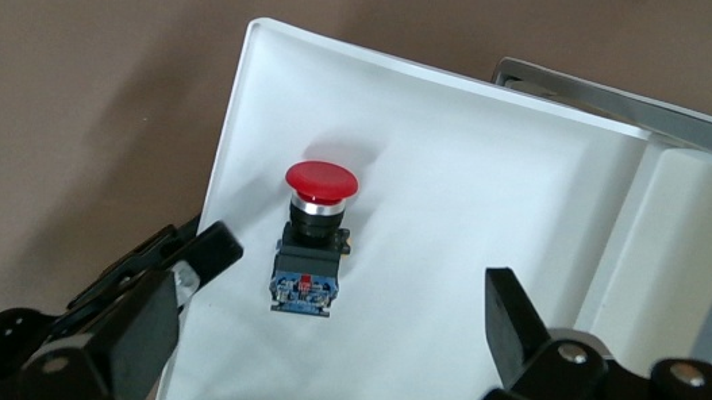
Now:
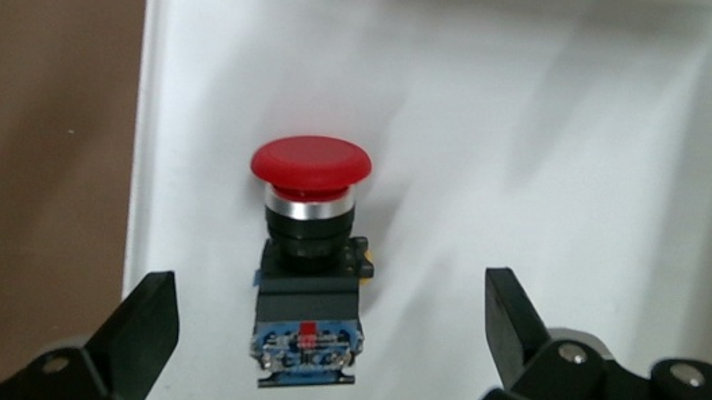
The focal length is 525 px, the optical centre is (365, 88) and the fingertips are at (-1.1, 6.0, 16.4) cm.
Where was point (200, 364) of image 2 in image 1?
[235, 292]
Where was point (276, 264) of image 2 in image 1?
[291, 237]
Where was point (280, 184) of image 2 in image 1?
[301, 191]
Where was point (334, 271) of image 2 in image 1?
[326, 247]
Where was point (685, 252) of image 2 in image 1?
[558, 274]
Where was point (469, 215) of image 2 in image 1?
[418, 225]
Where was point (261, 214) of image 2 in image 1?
[287, 205]
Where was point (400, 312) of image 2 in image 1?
[365, 280]
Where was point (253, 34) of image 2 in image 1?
[298, 93]
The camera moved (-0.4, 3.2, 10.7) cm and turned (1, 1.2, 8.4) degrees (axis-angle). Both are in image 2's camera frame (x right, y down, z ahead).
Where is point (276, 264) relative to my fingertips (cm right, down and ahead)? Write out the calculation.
Match in image 1: (291, 237)
Lens distortion: small
Without the rotation = (291, 237) rotated by (-1, -1.2, -8.4) degrees = (303, 257)
Parallax in x = 303 − 276 = 27 px
Pixels from centre = 303 − 365 = -62 px
Depth = (focal length × move right − pixels from centre × move ahead) / parallax = (525 × (-0.4) − (-62) × 10.7) / 27 = (-210 − (-663.4)) / 27 = 453.4 / 27 = 16.8 cm
Right of the camera = (x − centre x) × depth / focal length = (276 − 365) × 16.8 / 525 = -2.8 cm
Down from the camera = (y − centre y) × depth / focal length = (264 − 88) × 16.8 / 525 = 5.6 cm
Offset = (right, down, depth) − fingertips = (-2.8, 5.6, 16.8) − (-1.1, 6.0, 16.4) = (-1.7, -0.4, 0.4) cm
Between the fingers? yes
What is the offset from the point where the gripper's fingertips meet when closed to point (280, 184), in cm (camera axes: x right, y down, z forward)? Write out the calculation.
Match in image 1: (301, 191)
Lens distortion: small
Without the rotation = (301, 191) rotated by (-1, -1.2, -8.4) degrees = (306, 210)
Parallax in x = 306 − 280 = 26 px
Pixels from centre = 306 − 365 = -59 px
Depth = (focal length × move right − pixels from centre × move ahead) / parallax = (525 × (-0.4) − (-59) × 10.7) / 26 = (-210 − (-631.3)) / 26 = 421.3 / 26 = 16.2 cm
Right of the camera = (x − centre x) × depth / focal length = (280 − 365) × 16.2 / 525 = -2.6 cm
Down from the camera = (y − centre y) × depth / focal length = (184 − 88) × 16.2 / 525 = 3.0 cm
Offset = (right, down, depth) − fingertips = (-2.6, 3.0, 16.2) − (-1.1, 6.0, 16.4) = (-1.5, -3.0, -0.2) cm
Between the fingers? no
